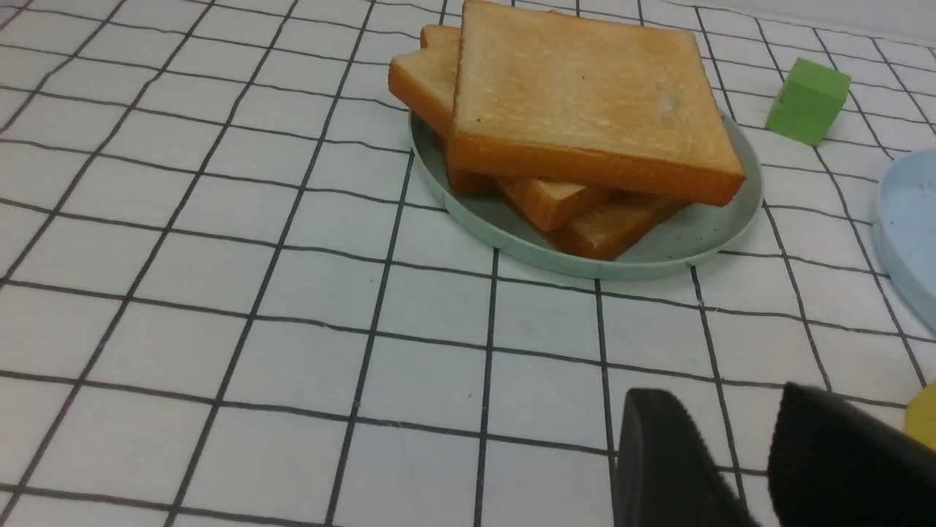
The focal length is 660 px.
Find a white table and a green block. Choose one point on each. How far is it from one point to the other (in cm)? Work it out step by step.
White table: pixel (314, 380), depth ≈ 24.7 cm
Green block: pixel (809, 102), depth ≈ 39.3 cm
Offset in the image plane ≈ 29.5 cm
Depth offset = 39.3 - 24.7 = 14.6 cm
Total distance = sqrt(offset in the image plane^2 + depth offset^2) = sqrt(29.5^2 + 14.6^2) = 32.9 cm
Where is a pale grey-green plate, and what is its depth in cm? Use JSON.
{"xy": [672, 260], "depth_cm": 30.1}
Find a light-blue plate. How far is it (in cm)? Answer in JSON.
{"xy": [910, 226], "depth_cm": 36.3}
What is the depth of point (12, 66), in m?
0.346
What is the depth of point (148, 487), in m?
0.213
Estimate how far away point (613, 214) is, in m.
0.304
